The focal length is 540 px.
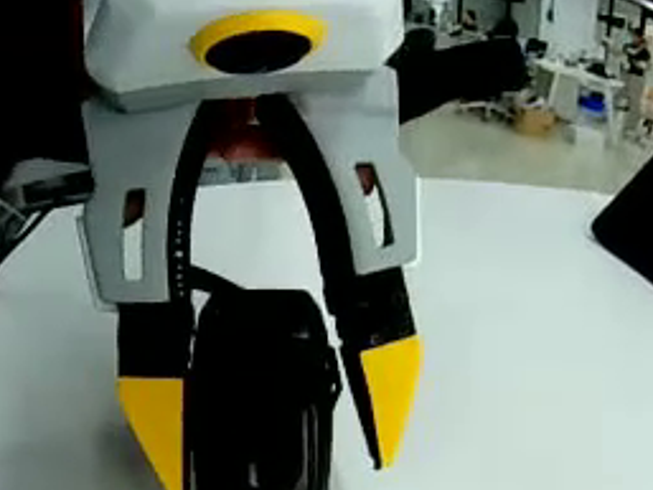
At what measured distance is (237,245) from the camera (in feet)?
1.462

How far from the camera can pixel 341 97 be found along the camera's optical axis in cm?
15.5

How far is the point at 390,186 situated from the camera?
163mm

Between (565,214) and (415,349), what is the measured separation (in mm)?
418

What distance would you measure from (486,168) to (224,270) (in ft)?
9.451

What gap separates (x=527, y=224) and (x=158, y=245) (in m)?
0.410

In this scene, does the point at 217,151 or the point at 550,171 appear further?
the point at 550,171

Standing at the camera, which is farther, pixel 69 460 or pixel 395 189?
pixel 69 460

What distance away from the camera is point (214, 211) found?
1.690ft

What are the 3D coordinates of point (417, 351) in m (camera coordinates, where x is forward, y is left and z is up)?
(0.170, -0.030, -0.034)

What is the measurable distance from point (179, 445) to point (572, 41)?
574.9 cm

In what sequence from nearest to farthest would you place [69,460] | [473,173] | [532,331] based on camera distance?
[69,460] < [532,331] < [473,173]

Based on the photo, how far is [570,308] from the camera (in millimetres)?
350

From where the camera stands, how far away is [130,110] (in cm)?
14.0

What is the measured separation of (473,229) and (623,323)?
0.164 m

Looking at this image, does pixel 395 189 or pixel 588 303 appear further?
pixel 588 303

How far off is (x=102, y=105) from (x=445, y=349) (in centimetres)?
22.9

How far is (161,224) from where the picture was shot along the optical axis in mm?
149

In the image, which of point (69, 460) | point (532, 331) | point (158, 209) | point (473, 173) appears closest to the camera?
point (158, 209)

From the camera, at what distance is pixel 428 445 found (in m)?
0.231

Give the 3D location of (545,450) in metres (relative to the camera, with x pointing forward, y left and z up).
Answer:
(0.225, -0.105, -0.090)

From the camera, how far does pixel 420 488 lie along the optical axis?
0.683 feet

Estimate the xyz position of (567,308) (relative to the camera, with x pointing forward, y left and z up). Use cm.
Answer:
(34.8, -16.8, -3.6)
